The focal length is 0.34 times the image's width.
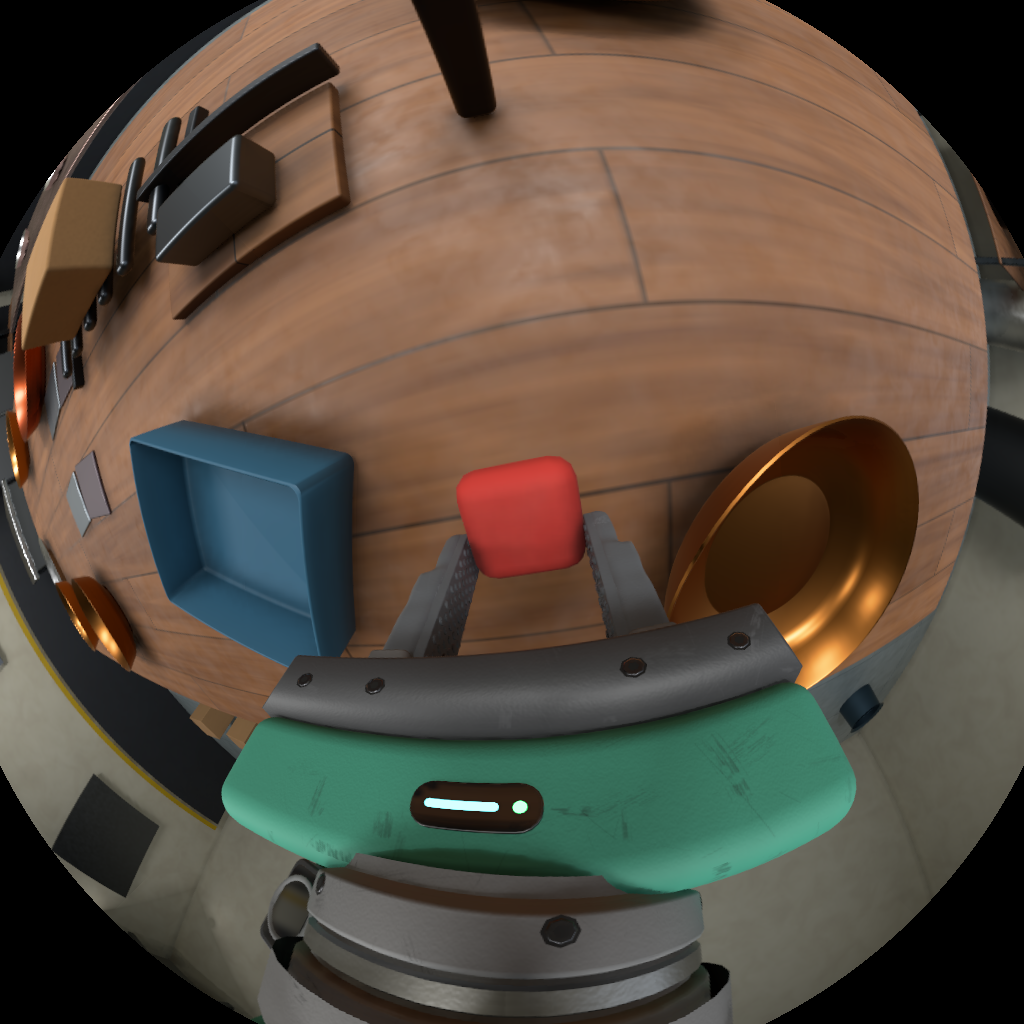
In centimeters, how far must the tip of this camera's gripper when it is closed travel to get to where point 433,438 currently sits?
11.0

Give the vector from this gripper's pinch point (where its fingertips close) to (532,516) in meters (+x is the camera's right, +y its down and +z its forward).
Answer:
(0.000, -0.012, -0.020)

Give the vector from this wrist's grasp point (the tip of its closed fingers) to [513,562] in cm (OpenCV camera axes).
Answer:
(-0.7, 0.7, -1.1)

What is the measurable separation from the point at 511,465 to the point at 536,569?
0.146 ft

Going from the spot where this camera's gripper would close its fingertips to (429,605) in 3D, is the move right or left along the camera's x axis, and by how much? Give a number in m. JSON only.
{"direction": "left", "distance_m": 0.034}

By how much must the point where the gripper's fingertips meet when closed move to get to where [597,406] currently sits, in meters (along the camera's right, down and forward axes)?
(0.046, -0.080, 0.054)

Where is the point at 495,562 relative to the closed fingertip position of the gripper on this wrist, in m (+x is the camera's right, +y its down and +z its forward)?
(-0.014, 0.007, -0.010)

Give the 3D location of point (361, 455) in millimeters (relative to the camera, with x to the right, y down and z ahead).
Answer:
(-107, -40, 228)

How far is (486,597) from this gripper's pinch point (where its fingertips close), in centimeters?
13.3

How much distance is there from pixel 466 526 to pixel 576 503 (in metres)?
0.045

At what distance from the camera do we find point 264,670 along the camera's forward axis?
359 mm

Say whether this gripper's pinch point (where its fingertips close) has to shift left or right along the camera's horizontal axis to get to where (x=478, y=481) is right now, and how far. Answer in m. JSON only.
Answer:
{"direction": "left", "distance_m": 0.020}

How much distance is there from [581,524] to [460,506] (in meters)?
0.049

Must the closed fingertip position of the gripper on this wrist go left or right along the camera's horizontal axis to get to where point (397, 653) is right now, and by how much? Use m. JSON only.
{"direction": "left", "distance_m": 0.038}

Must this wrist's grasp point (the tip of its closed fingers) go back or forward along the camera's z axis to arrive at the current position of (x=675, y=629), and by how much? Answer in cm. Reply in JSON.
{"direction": "back", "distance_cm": 9.4}

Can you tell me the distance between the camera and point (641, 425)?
0.208 meters

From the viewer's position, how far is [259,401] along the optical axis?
213 mm

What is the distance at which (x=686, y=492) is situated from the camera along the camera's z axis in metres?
0.224

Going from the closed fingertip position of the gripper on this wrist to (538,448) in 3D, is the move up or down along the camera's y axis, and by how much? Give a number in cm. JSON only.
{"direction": "up", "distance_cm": 5.5}

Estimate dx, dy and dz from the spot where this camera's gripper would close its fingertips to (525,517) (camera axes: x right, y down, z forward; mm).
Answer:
(-2, -12, -20)
